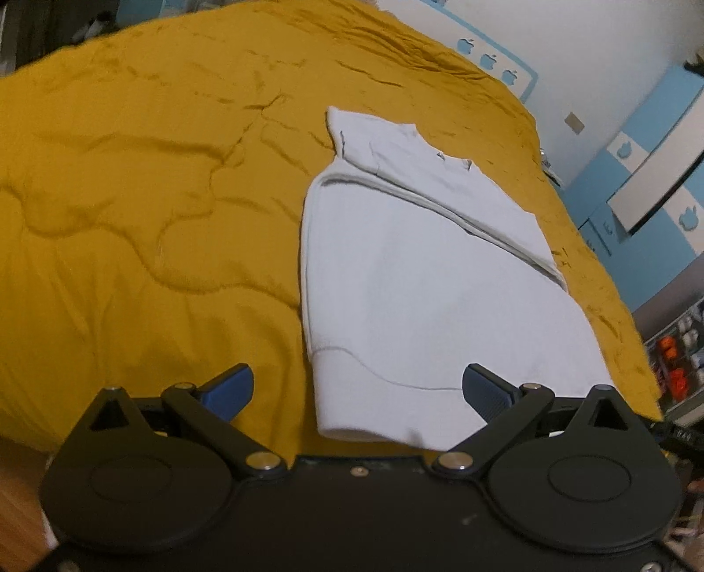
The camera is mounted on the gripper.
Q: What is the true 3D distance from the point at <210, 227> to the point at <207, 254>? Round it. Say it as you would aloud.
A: three centimetres
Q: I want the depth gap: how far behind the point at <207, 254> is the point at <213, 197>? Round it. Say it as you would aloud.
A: four centimetres
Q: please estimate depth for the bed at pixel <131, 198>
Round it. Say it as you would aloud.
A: eighteen centimetres
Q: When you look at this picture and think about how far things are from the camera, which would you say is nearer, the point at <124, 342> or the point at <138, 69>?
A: the point at <124, 342>
